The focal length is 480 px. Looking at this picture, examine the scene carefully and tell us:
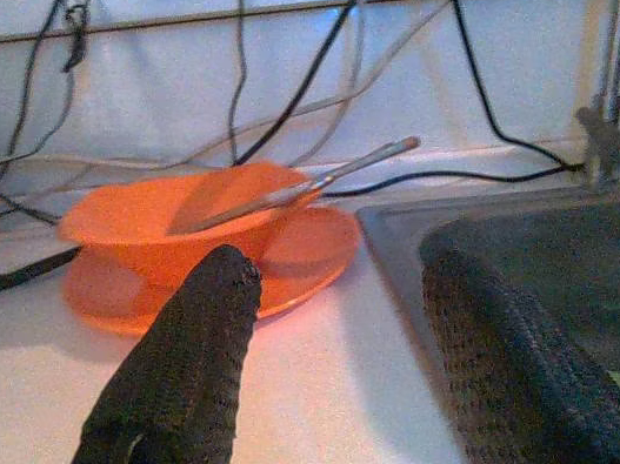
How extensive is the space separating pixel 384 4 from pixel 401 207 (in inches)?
7.91

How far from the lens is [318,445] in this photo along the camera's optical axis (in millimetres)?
187

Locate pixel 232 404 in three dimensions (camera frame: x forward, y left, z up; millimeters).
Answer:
(77, 13, -29)

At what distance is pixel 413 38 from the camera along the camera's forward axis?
0.47 metres

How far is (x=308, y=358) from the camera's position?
24.6cm

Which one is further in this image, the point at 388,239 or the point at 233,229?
the point at 388,239

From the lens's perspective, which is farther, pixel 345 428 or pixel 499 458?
pixel 345 428

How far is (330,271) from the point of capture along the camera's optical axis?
12.66 inches

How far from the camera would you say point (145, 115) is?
19.70 inches

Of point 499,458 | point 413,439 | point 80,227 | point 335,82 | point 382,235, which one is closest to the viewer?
point 499,458

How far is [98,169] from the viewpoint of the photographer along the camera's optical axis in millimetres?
513

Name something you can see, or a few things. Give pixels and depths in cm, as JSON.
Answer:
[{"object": "orange plate", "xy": [298, 256], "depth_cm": 36.2}, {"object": "metal utensil", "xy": [310, 182], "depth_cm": 34.0}]

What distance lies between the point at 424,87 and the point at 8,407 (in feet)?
1.48

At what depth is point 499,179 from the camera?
517 millimetres

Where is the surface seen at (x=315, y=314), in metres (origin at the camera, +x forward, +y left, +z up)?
(0.292, -0.004, -0.052)

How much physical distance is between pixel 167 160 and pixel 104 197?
0.14 meters

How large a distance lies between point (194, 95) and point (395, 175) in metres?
0.23

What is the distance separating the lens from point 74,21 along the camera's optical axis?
42.5 centimetres
